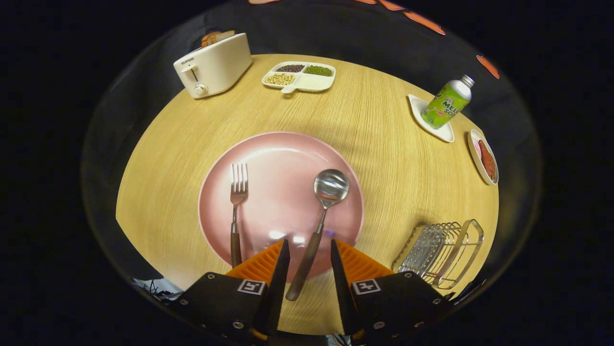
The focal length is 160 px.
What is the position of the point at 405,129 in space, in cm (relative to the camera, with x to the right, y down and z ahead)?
(18.5, -11.4, 25.5)

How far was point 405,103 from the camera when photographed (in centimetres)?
28.7

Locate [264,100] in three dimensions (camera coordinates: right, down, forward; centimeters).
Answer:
(-9.4, -18.0, 26.8)

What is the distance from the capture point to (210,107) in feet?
0.85

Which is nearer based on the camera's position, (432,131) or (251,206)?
(251,206)

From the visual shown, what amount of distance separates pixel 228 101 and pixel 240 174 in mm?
214

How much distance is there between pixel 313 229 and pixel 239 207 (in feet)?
0.33

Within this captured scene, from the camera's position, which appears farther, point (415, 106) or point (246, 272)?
point (415, 106)

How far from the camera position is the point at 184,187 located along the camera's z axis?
19.8 cm

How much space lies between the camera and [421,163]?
231 mm

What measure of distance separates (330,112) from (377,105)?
4.44 inches

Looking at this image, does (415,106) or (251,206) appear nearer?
(251,206)

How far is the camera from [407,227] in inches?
7.74

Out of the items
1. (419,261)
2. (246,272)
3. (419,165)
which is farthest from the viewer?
(419,165)

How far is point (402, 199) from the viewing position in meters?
0.21

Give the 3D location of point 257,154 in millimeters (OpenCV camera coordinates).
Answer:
(-76, -41, 209)

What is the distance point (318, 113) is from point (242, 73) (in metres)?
0.27

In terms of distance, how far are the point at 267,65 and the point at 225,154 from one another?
0.38 m

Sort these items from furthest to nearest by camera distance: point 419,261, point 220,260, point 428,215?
point 428,215 → point 220,260 → point 419,261

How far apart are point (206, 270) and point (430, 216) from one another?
37.0cm

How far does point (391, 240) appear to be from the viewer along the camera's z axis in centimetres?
19.1

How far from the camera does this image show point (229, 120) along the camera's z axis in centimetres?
24.7

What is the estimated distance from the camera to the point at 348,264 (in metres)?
0.10
